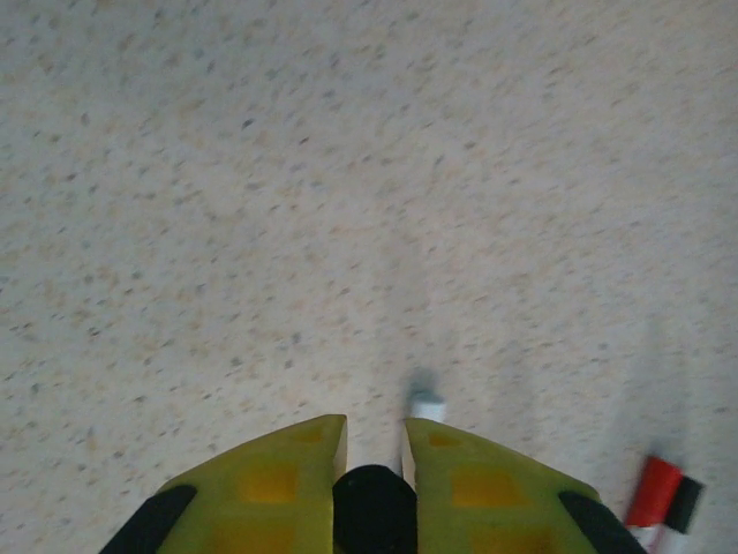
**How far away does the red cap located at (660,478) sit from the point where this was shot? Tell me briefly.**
From the viewpoint of this photo, the red cap located at (660,478) is 0.253 meters away.

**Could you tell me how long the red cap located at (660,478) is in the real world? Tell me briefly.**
The object referred to as the red cap located at (660,478) is roughly 0.038 meters long.

